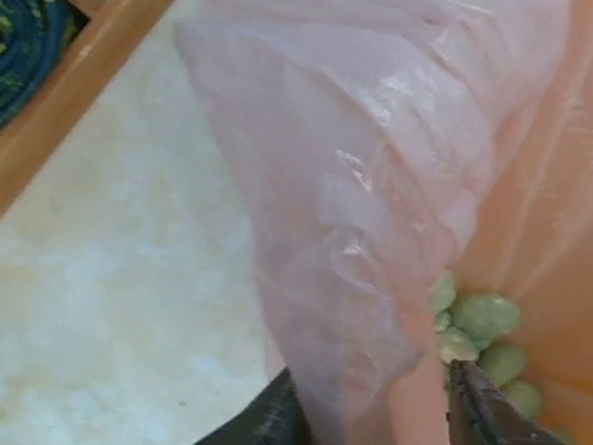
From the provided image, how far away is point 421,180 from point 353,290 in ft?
0.079

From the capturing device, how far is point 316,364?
0.116 meters

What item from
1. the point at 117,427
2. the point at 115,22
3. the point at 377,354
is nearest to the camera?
the point at 377,354

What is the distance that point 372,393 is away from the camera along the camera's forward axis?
0.371 feet

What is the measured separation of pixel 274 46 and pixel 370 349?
0.055 m

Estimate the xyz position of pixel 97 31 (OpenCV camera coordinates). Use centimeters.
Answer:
(-8.7, -8.4, 31.6)

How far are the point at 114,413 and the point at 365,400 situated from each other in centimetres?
27.2

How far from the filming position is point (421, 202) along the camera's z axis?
119mm

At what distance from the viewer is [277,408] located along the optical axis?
11.2 cm

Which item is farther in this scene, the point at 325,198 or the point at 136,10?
the point at 136,10

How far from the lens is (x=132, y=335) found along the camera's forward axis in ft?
1.168

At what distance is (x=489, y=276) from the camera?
324mm

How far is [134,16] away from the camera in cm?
33.5

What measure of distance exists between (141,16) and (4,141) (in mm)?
89

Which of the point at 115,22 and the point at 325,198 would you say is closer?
the point at 325,198

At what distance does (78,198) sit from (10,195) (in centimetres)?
3.1

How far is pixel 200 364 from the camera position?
35.6 centimetres

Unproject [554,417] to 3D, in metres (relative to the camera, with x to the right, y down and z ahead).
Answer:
(0.135, 0.101, 0.324)

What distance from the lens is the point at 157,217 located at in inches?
14.19

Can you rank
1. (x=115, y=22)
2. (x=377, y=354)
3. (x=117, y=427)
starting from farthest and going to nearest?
(x=117, y=427) > (x=115, y=22) > (x=377, y=354)

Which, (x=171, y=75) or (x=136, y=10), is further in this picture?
(x=171, y=75)

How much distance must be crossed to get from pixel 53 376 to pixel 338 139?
0.288 meters

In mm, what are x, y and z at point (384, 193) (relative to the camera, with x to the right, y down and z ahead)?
(15, -5, 114)
